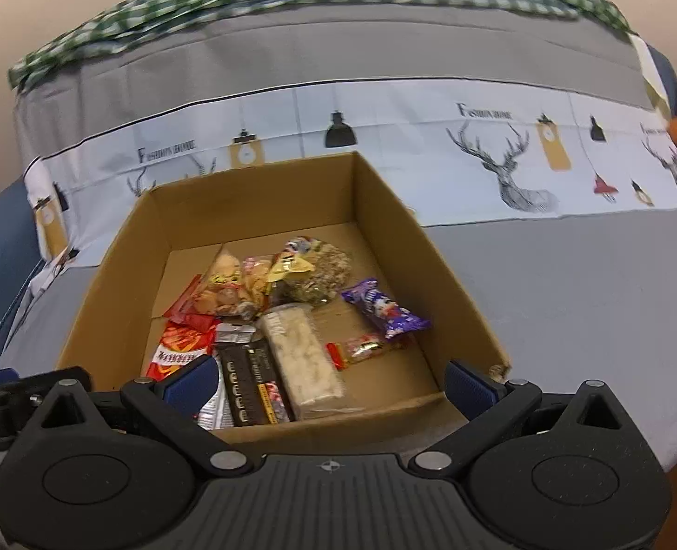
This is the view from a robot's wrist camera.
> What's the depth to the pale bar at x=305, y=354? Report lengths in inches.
I'd say 10.5 in.
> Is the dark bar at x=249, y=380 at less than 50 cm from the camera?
Yep
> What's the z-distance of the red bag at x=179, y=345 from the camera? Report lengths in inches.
Close to 11.9 in.
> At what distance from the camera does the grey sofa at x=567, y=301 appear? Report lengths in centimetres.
Roughly 36.4 cm.
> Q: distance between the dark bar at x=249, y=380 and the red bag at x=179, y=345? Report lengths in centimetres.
Around 9.4 cm.
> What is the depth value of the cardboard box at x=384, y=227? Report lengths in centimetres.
The depth is 34.9 cm.
